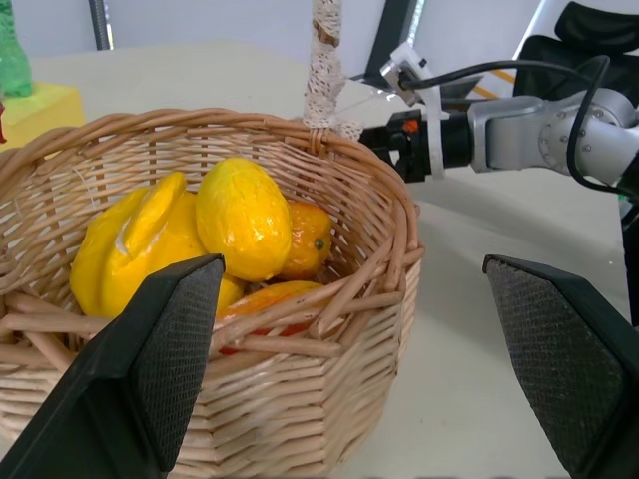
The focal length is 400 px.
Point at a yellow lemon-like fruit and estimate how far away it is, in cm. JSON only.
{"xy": [243, 219], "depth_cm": 20.1}
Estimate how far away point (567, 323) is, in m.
0.070
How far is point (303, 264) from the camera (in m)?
0.236
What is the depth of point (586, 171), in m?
0.293
